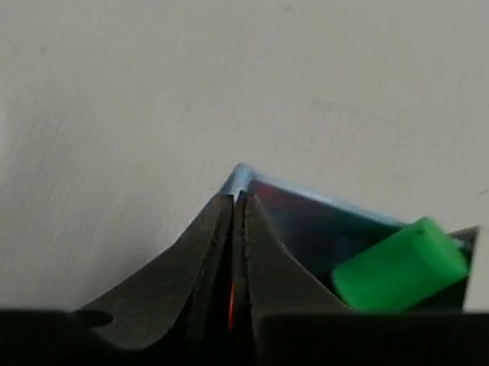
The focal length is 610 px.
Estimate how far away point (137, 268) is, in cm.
30.9
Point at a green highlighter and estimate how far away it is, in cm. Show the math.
Position in the image: (407, 268)
Endpoints: (382, 241), (417, 302)
Span in the image = sqrt((417 - 382)^2 + (302 - 241)^2) = 70 px
Real span: about 2.1 cm
Depth = focal length * real span / span in the image = 610 * 2.1 / 70 = 18.3 cm
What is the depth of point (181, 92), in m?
0.344
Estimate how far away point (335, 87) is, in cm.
36.9
